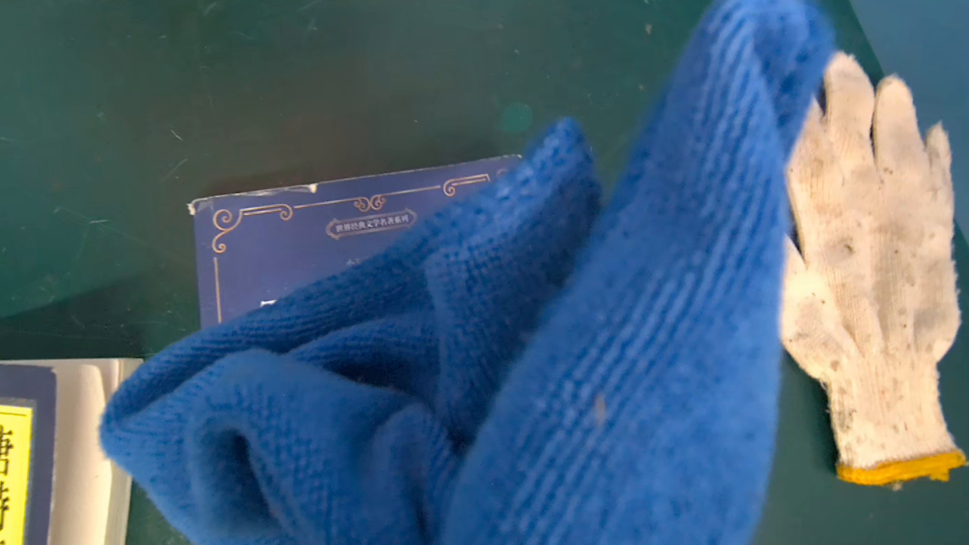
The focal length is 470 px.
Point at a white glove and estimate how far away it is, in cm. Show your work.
Position in the image: (876, 281)
Endpoints: (860, 65), (877, 485)
Span in pixels = √((877 − 860)² + (485 − 65)²) = 420 px
True span ≈ 22.0 cm
Distance = focal length × true span ÷ span in pixels = 470 × 22.0 ÷ 420 = 24.6 cm
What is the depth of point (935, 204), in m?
0.259
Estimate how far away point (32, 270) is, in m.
0.199
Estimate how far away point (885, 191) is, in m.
0.261
